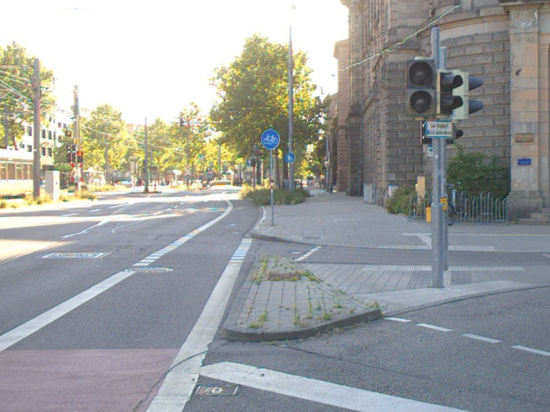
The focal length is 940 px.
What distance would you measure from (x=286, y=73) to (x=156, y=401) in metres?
70.3

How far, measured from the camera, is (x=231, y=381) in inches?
286

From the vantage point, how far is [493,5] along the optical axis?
31.9 m

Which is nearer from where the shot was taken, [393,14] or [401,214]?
[401,214]

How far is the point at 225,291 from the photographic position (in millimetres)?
12861

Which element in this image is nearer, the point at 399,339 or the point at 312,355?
the point at 312,355

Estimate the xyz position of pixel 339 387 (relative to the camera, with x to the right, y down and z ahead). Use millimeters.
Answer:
(488, 1299, 7037)

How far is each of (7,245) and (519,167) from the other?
15.8 metres

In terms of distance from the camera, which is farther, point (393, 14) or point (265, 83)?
point (265, 83)

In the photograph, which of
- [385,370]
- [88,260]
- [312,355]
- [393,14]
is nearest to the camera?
[385,370]

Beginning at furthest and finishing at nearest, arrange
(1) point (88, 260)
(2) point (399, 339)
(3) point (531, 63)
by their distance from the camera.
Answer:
1. (3) point (531, 63)
2. (1) point (88, 260)
3. (2) point (399, 339)

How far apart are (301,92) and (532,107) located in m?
43.7

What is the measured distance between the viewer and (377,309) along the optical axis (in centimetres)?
1037

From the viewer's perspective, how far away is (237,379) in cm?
732

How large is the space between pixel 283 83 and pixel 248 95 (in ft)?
10.6

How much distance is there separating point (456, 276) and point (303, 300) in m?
4.14

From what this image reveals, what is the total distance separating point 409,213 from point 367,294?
65.7 feet

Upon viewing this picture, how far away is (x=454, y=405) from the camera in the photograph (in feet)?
21.3

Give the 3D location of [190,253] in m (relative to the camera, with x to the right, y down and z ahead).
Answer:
(-1.76, 0.95, 19.95)

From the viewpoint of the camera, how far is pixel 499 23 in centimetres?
3133

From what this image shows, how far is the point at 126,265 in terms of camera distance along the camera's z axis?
1732 cm

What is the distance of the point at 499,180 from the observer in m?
31.2

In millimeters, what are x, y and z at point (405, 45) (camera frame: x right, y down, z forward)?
(5532, -6491, 39158)
